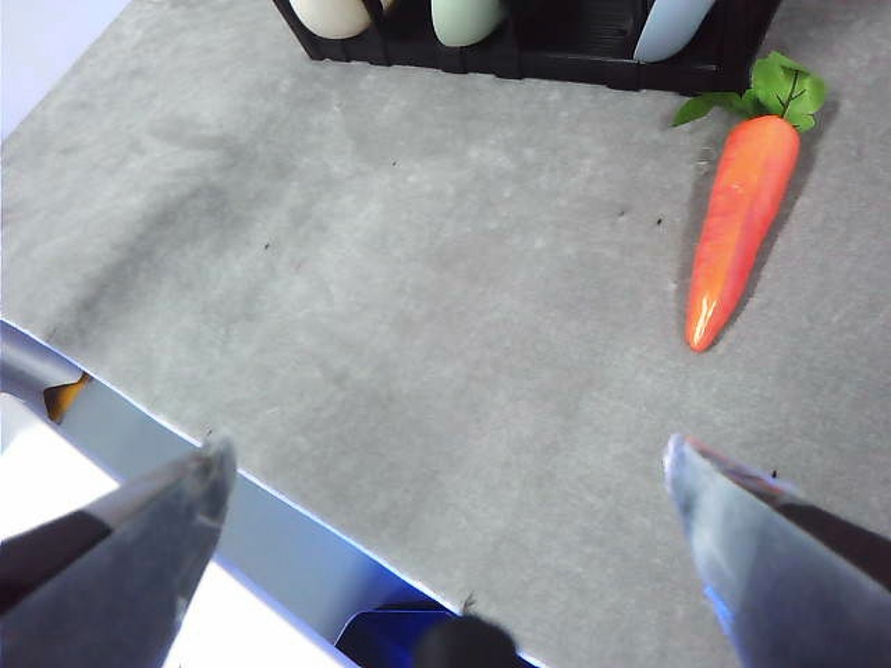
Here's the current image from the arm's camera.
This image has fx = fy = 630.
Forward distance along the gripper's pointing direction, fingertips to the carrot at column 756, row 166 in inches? 9.3
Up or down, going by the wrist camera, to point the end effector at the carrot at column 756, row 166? up
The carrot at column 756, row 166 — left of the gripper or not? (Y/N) N
